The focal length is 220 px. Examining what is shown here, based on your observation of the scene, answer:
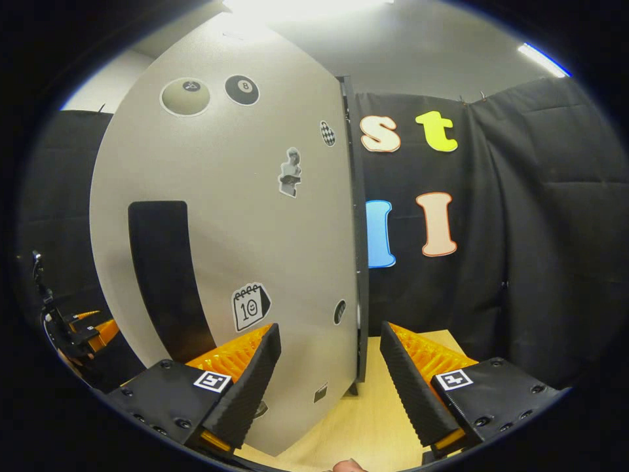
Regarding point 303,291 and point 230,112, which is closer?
point 230,112

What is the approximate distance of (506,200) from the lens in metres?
0.590

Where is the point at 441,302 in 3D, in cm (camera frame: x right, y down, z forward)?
(53.2, 31.8, 72.2)

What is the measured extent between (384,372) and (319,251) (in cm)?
57.2

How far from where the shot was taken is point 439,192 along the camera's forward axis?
739 millimetres

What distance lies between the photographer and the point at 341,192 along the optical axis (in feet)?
1.055

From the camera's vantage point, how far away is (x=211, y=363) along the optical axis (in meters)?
0.082

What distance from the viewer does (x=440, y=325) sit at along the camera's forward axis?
72.1 centimetres

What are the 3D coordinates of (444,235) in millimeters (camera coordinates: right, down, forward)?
(523, -8, 726)

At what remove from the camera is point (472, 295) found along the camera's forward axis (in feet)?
2.208

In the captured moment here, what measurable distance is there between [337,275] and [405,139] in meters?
0.821

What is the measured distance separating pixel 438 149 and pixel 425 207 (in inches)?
13.46

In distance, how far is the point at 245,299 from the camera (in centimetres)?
16.8

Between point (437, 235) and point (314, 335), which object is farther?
point (437, 235)

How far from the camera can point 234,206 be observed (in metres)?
0.163

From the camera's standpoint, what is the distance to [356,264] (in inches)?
14.41

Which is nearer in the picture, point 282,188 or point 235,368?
point 235,368

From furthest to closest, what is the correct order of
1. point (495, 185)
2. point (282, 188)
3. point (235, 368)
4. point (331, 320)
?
point (495, 185), point (331, 320), point (282, 188), point (235, 368)

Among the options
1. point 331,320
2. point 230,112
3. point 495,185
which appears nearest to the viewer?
point 230,112

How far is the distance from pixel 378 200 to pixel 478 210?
0.455m

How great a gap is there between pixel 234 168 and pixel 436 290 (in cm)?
86.4

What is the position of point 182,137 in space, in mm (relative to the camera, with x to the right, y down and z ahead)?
(-100, -83, 117)

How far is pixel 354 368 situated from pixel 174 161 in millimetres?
517
